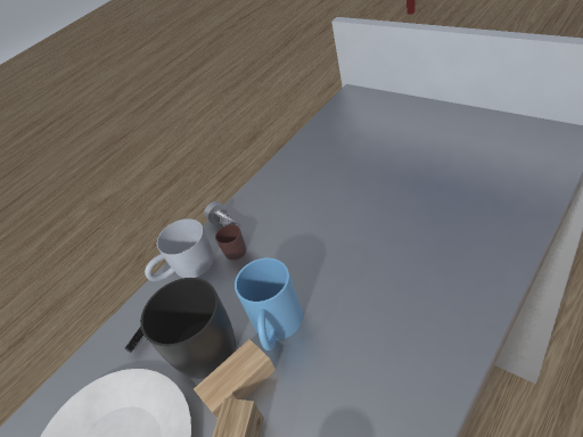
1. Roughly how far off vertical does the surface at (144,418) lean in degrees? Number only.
90
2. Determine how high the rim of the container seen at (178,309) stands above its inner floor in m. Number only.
0.090
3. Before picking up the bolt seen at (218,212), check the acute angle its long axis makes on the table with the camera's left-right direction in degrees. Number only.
49
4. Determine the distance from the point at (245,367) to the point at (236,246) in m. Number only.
0.210
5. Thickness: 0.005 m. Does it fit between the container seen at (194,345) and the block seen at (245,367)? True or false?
true
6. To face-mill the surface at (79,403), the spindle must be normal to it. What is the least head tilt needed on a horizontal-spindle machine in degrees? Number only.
65
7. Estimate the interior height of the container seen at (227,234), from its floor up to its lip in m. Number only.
0.040
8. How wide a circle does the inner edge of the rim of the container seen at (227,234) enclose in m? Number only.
0.038
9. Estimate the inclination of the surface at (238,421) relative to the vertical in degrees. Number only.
90
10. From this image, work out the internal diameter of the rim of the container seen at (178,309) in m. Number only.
0.095
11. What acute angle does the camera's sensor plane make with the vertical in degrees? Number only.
44
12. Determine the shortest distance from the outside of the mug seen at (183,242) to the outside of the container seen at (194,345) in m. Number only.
0.082
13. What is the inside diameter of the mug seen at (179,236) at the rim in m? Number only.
0.073
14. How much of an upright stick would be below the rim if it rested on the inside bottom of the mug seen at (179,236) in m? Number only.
0.059
